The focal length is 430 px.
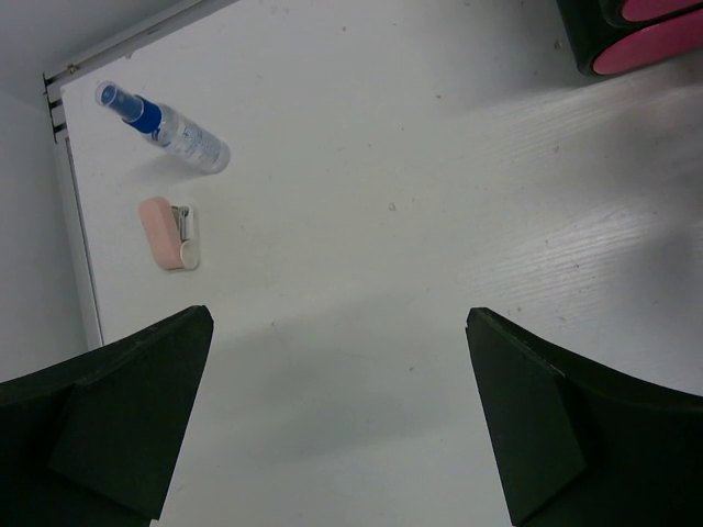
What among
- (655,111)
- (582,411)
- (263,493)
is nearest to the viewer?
(582,411)

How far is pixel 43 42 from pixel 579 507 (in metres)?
0.61

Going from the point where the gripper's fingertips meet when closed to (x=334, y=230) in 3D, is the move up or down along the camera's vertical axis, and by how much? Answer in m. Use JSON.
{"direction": "up", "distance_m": 0.050}

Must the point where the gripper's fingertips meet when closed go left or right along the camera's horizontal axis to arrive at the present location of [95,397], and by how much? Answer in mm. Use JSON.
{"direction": "left", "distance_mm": 46}

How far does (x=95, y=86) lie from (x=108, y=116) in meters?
0.04

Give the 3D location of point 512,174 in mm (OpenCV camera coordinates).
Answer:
(122, -74, 331)

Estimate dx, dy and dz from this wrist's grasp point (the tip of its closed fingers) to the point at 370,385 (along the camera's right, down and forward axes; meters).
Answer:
(0.019, 0.078, 0.197)

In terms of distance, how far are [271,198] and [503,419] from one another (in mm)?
308

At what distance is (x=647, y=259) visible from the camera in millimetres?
303

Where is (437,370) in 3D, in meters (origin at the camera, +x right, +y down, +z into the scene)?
(0.065, 0.079, 0.334)

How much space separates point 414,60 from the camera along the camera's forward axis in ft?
1.17

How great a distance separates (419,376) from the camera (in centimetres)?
33.7

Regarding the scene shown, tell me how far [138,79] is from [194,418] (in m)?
0.34

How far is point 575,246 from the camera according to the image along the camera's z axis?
1.035 feet

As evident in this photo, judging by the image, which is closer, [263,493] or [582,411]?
[582,411]

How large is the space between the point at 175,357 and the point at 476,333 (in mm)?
93

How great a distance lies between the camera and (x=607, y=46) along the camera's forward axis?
10.79 inches

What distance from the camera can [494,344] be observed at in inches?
4.81

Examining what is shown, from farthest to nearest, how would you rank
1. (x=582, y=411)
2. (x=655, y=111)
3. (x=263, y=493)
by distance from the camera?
(x=263, y=493) → (x=655, y=111) → (x=582, y=411)

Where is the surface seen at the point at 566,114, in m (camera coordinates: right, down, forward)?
(0.161, -0.118, 0.324)

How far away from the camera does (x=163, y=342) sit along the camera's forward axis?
4.48 inches

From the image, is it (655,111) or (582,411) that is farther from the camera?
(655,111)

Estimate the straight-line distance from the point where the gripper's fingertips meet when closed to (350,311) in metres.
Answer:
0.21

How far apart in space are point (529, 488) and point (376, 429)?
0.26 meters

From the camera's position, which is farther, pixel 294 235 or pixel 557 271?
pixel 294 235

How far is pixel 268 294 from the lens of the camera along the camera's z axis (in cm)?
37.5

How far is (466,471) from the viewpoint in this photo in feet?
1.06
